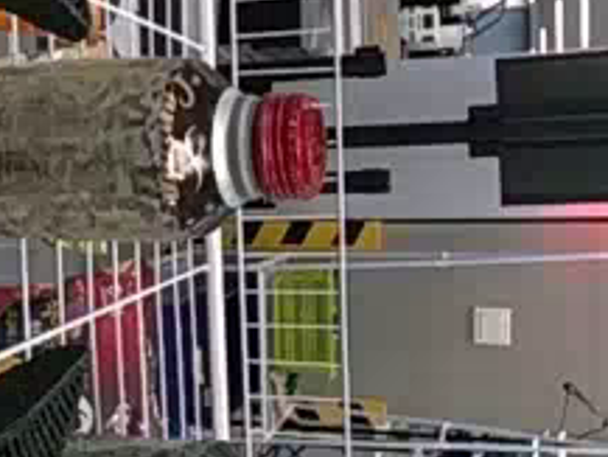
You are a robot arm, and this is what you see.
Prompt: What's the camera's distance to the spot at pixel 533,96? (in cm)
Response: 131.0 cm

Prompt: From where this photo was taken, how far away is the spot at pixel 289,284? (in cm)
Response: 185.3 cm

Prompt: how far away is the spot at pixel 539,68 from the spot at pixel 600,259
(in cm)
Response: 81.0 cm

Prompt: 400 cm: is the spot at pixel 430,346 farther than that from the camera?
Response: no

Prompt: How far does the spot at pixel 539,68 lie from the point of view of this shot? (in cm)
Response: 131.6 cm

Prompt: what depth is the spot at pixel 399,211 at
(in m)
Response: 2.046 m

